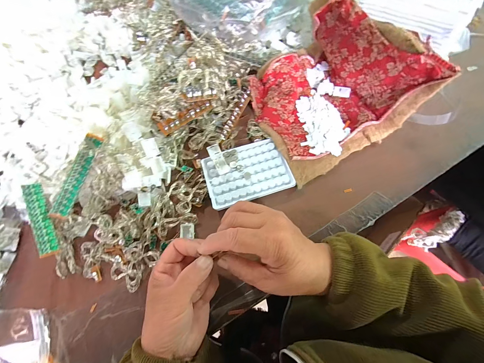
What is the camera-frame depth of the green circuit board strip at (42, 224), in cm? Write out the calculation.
Edges: (29, 184), (50, 254)
Physical size across the line of sight ≈ 10.3 cm
Size in the image = √((50 - 29)² + (254 - 184)²) = 73 px
Focal length ≈ 210 px
Depth = focal length × physical size / size in the image = 210 × 10.3 / 73 = 29.6 cm
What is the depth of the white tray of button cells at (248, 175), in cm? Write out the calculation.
Edges: (206, 186), (285, 160)
Physical size across the line of sight ≈ 13.2 cm
Size in the image = √((285 - 206)² + (186 - 160)²) = 83 px
Depth = focal length × physical size / size in the image = 210 × 13.2 / 83 = 33.4 cm
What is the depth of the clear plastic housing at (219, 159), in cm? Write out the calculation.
Edges: (211, 145), (226, 173)
Physical size across the line of sight ≈ 5.1 cm
Size in the image = √((226 - 211)² + (173 - 145)²) = 32 px
Depth = focal length × physical size / size in the image = 210 × 5.1 / 32 = 33.5 cm
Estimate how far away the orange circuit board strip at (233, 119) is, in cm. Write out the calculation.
Edges: (248, 90), (219, 142)
Physical size across the line of sight ≈ 10.9 cm
Size in the image = √((248 - 219)² + (142 - 90)²) = 60 px
Depth = focal length × physical size / size in the image = 210 × 10.9 / 60 = 38.1 cm
